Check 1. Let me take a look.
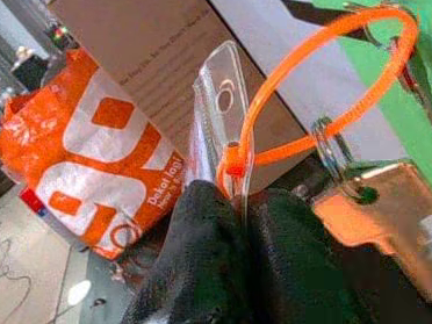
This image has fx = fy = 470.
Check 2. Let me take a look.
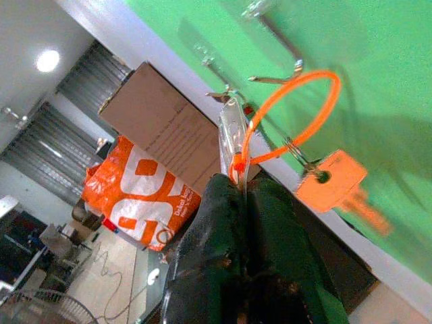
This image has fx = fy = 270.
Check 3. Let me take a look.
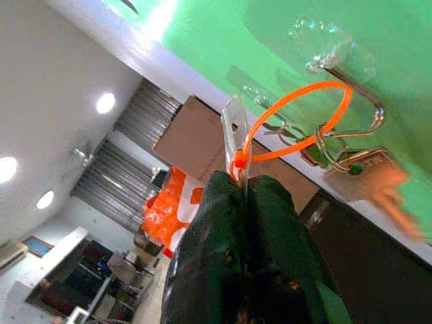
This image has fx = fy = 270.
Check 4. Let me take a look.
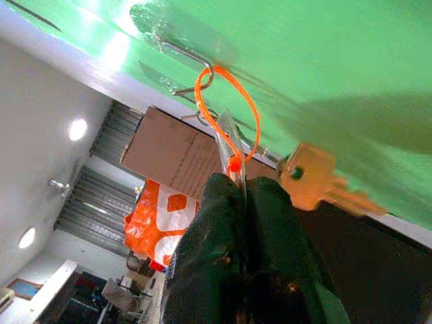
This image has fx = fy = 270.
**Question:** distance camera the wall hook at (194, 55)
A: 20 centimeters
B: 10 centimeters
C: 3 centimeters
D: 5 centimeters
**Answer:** B

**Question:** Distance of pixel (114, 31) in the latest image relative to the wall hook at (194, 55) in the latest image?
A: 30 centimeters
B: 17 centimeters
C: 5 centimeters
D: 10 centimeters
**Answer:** C

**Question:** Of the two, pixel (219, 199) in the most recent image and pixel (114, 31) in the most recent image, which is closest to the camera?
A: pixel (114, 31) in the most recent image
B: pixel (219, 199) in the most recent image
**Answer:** B

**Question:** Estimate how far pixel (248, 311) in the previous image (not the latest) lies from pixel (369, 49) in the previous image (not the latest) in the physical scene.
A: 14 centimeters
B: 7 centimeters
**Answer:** B

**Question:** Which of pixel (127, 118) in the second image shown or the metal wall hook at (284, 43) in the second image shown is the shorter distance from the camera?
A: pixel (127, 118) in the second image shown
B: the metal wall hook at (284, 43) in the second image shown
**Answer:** B

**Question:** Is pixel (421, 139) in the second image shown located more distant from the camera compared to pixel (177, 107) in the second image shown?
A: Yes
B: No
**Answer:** B

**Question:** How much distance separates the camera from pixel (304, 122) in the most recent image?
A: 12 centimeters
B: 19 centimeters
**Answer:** A

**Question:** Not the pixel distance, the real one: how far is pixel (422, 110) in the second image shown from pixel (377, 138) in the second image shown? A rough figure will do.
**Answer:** 3 centimeters

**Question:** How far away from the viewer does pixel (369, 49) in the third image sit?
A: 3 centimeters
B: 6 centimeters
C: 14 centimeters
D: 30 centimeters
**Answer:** B

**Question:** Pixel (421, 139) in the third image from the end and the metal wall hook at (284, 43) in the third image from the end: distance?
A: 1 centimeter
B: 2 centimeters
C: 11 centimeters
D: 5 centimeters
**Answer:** D

